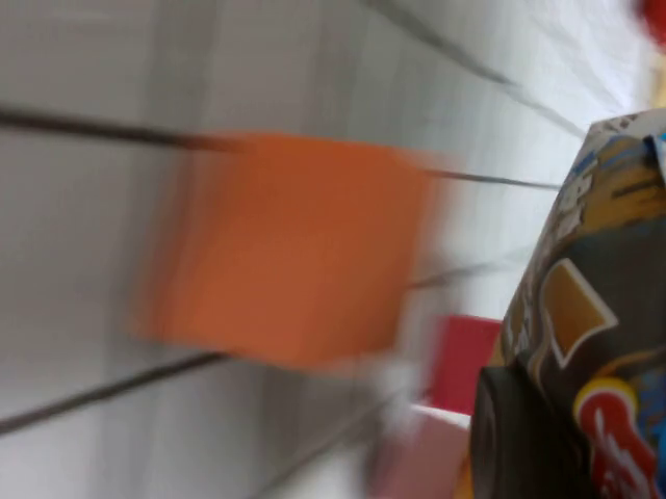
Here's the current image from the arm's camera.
Q1. Is the spot at (305,34) farther from the camera than the spot at (189,166)? True or false?
A1. true

Q2. Along the viewing direction, how far away is the spot at (482,398), in centimeters? Answer in a sentence.
A2. The distance from the camera to the spot at (482,398) is 10.7 cm.

Q3. How far from the spot at (482,398) is the spot at (305,34), in centimeters? Answer in a sentence.
A3. Measured in 3D, the distance from the spot at (305,34) to the spot at (482,398) is 13.5 cm.

Q4. If I drew a straight line from the spot at (514,182) to the spot at (567,106), how long would it be, in centimeters? Answer in a sentence.
A4. Taking depth into account, the spot at (514,182) and the spot at (567,106) are 12.9 cm apart.

Q5. Which has the larger depth value, the spot at (567,106) or the spot at (33,74)? Answer in a sentence.
A5. Of the spot at (567,106) and the spot at (33,74), the camera is farther from the spot at (567,106).

Q6. How far off is the spot at (47,234) from whoever took this picture, in centimeters? Answer in a sentence.
A6. In camera coordinates, the spot at (47,234) has a depth of 12.9 cm.

Q7. Camera-to-spot at (514,182) range, in centimeters? Answer in a sentence.
A7. The camera is separated from the spot at (514,182) by 40.8 cm.

Q8. From the spot at (47,234), how far is the spot at (33,74), in centimeters? Answer in a sentence.
A8. The estimated distance from the spot at (33,74) to the spot at (47,234) is 3.2 cm.

